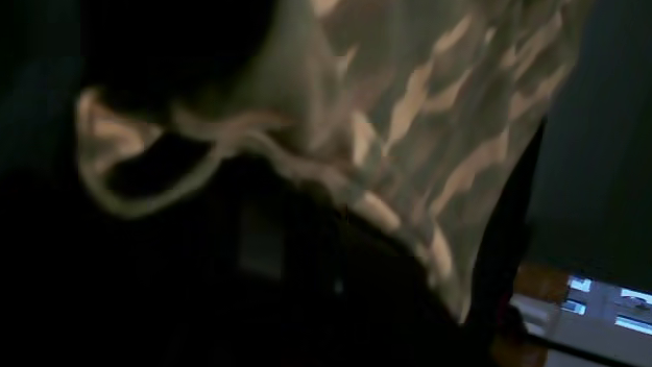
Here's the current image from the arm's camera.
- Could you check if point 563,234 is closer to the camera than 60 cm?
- no
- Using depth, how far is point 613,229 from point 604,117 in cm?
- 19.7 cm
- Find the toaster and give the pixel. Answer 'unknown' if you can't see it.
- unknown
